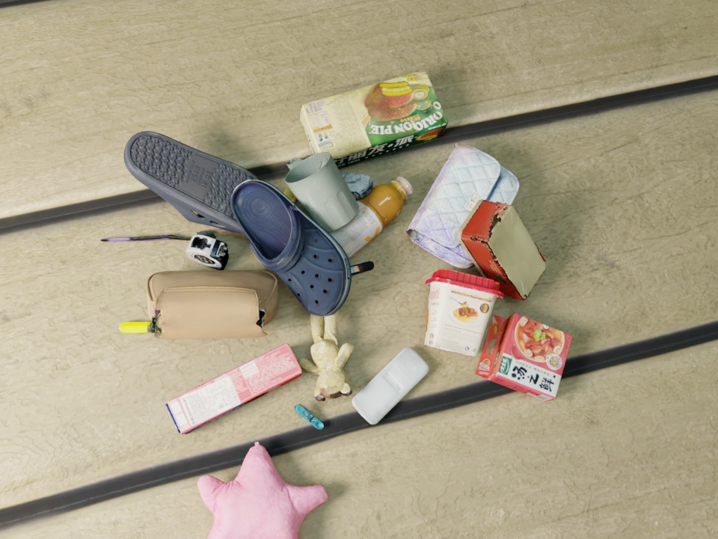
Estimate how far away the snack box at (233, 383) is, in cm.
106.8
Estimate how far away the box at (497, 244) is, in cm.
110.9
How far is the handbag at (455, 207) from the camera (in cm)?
117.6
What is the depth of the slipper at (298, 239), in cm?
106.7
